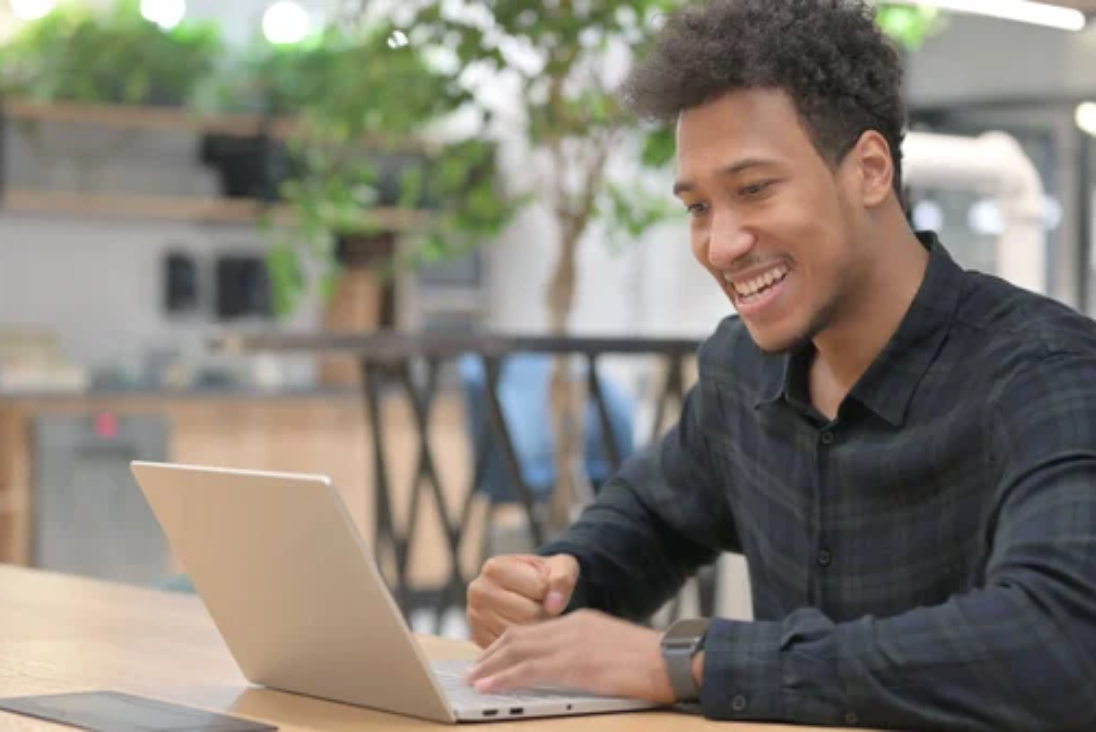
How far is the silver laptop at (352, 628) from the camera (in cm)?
146.7
